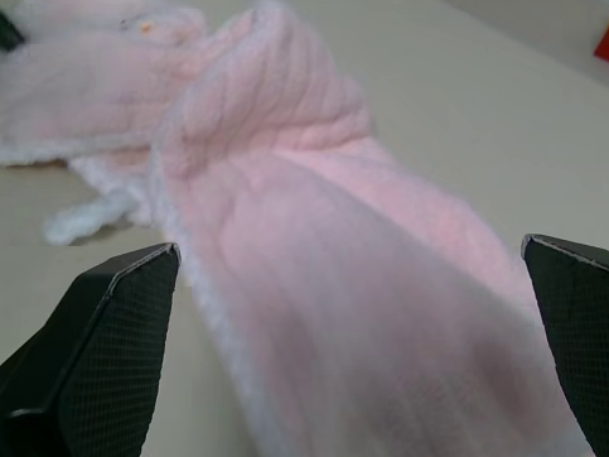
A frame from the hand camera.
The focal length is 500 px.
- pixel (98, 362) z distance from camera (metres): 0.067
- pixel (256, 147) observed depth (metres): 0.229
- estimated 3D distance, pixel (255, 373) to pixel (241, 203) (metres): 0.074
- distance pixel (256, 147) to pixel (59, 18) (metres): 0.173
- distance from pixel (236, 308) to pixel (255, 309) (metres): 0.007
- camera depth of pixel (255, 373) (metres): 0.158
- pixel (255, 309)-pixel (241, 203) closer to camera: pixel (255, 309)
